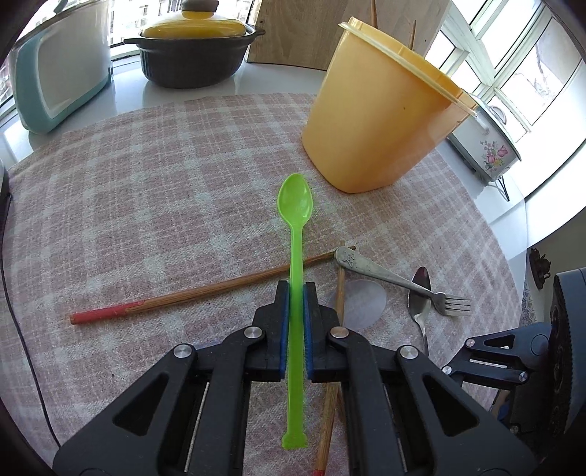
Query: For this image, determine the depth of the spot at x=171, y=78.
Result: Maybe 7.8 inches.
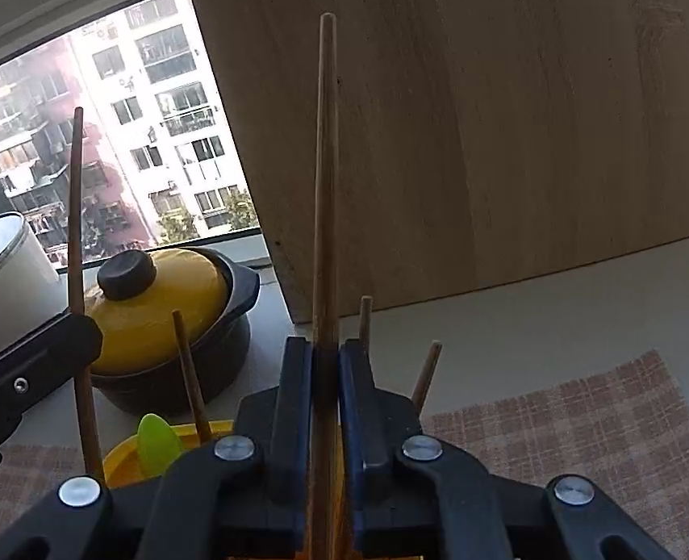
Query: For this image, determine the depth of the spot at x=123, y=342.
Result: Maybe 13.8 inches.
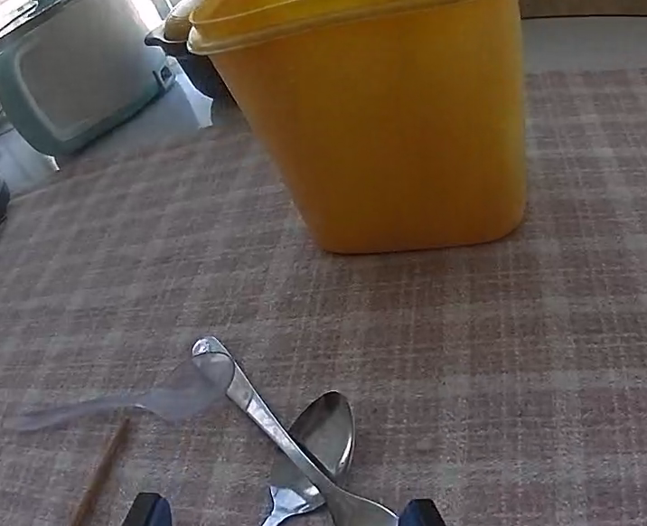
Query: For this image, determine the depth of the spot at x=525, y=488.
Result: Maybe 7.3 inches.
